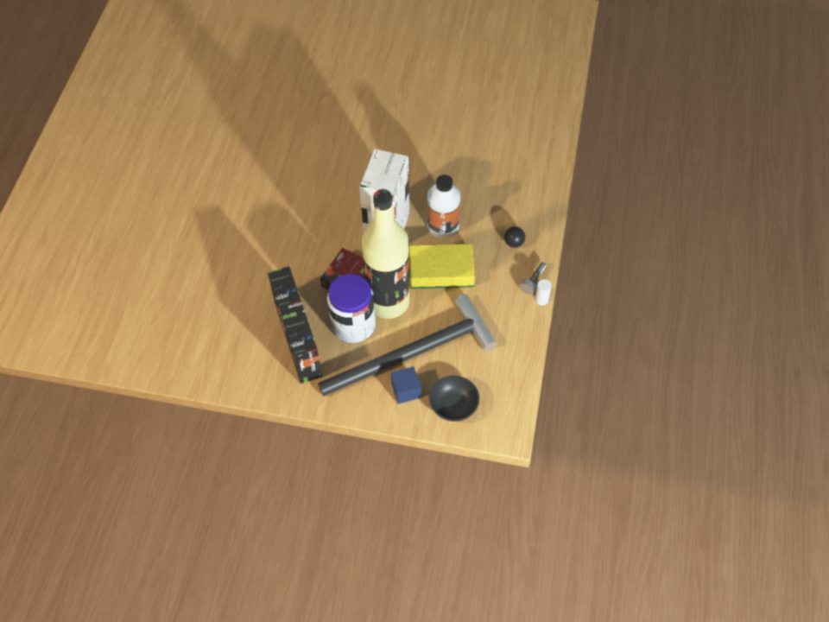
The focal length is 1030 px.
From where the picture was taken, the jar at (351,307) is about 1.7 meters away.
From where the picture was taken, the spot at pixel (455,401) is about 1.7 meters away.
From where the picture was taken, the cylinder at (543,292) is about 1.8 meters away.
